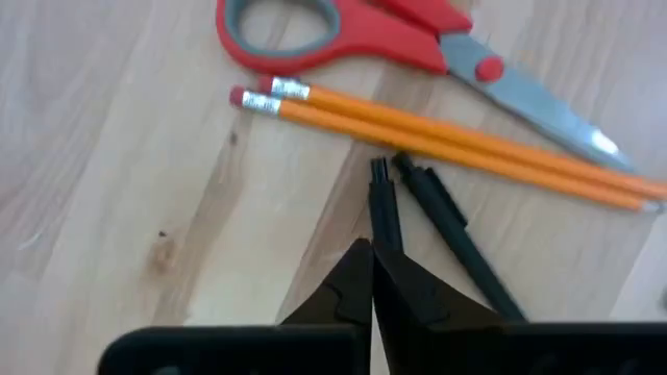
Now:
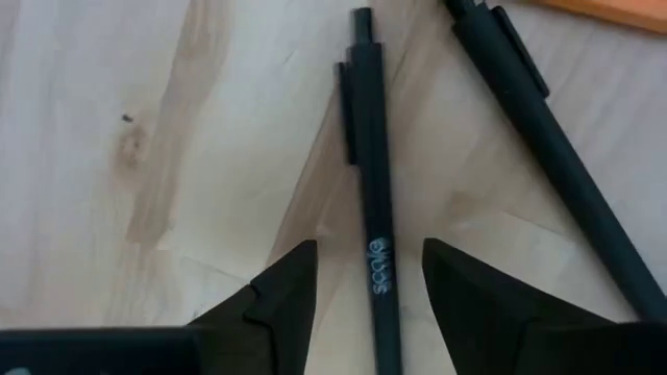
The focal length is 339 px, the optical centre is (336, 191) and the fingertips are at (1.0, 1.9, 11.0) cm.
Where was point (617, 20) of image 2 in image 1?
[507, 175]
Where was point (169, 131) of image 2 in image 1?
[195, 244]
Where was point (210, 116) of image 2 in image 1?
[228, 232]
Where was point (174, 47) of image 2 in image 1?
[204, 185]
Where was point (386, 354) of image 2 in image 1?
out of view
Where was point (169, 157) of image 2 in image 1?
[193, 263]
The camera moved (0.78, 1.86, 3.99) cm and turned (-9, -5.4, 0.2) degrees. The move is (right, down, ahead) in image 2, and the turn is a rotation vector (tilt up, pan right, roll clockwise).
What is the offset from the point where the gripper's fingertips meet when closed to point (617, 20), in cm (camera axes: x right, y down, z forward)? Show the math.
Same point in image 1: (507, 175)
Lens distortion: small
Without the rotation = (507, 175) rotated by (9, 5.4, -0.2) degrees = (553, 118)
Shift in y = 118 - 20 = 98 px
Pixels from centre = 118 - 191 = -73 px
Depth = (focal length × move down - pixels from centre × move ahead) / shift = (339 × 1.86 - (-73) × 3.99) / 98 = (630.54 - (-291.27)) / 98 = 921.81 / 98 = 9.4 cm
Right of the camera = (x - centre x) × depth / focal length = (617 - 336) × 9.4 / 339 = 7.8 cm
Down from the camera = (y - centre y) × depth / focal length = (20 - 191) × 9.4 / 339 = -4.7 cm
From the fingertips = (right, down, depth) - fingertips = (7.8, -4.7, 9.4) - (1.0, 1.9, 11.0) = (6.8, -6.6, -1.6) cm
Between the fingers? no
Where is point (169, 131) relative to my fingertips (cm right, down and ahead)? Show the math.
Same point in image 1: (195, 244)
Lens distortion: small
Without the rotation = (195, 244) rotated by (9, 5.4, -0.2) degrees = (233, 190)
Shift in x = 233 - 169 = 64 px
Pixels from centre = 233 - 336 = -103 px
Depth = (focal length × move right - pixels from centre × move ahead) / shift = (339 × 0.78 - (-103) × 3.99) / 64 = (264.42 - (-410.97)) / 64 = 675.39 / 64 = 10.6 cm
Right of the camera = (x - centre x) × depth / focal length = (169 - 336) × 10.6 / 339 = -5.2 cm
Down from the camera = (y - centre y) × depth / focal length = (131 - 191) × 10.6 / 339 = -1.9 cm
From the fingertips = (right, down, depth) - fingertips = (-5.2, -1.9, 10.6) - (1.0, 1.9, 11.0) = (-6.2, -3.8, -0.4) cm
Between the fingers? no
